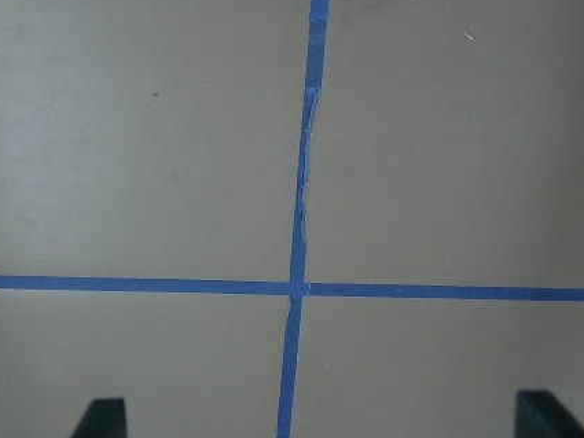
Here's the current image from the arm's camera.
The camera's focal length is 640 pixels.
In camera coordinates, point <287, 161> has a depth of 0.390 metres.
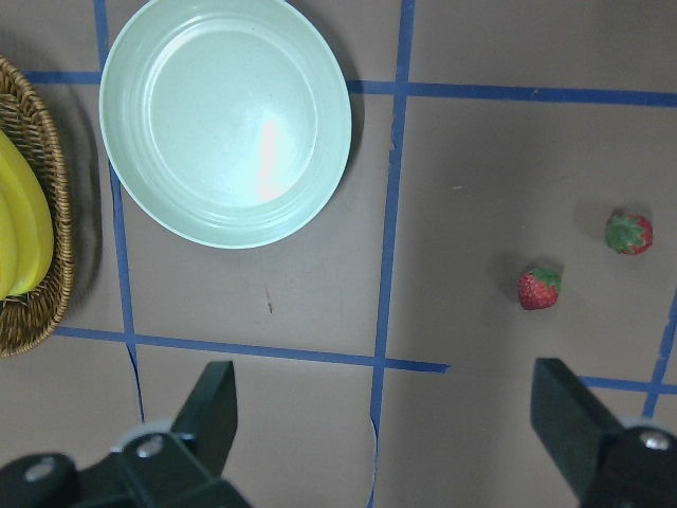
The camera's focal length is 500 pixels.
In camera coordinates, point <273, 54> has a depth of 0.372 metres.
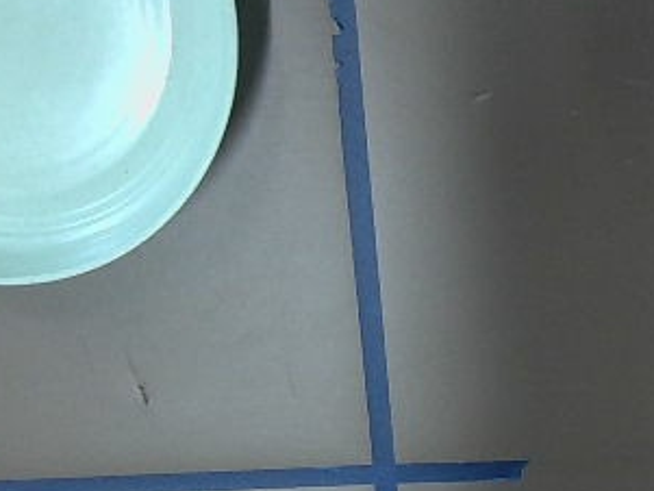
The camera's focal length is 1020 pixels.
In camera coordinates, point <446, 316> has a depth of 0.414 metres.
